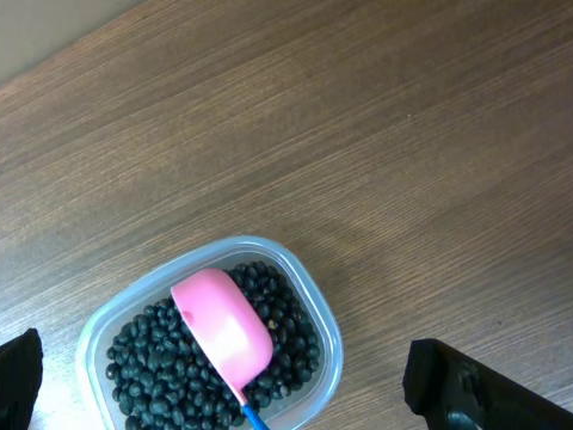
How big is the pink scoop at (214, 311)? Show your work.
Physical size ≈ 6.9 cm
Edges: (190, 276), (258, 373)
Size in the image = √((258 − 190)² + (373 − 276)²) = 118 px
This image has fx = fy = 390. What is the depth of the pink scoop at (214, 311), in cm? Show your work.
Depth = focal length × physical size / size in the image = 390 × 6.9 / 118 = 22.8 cm
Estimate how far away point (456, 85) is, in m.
0.319
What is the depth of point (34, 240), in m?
0.357
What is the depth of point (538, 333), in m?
0.263
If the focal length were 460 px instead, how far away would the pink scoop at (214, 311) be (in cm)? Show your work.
Depth = focal length × physical size / size in the image = 460 × 6.9 / 118 = 26.9 cm
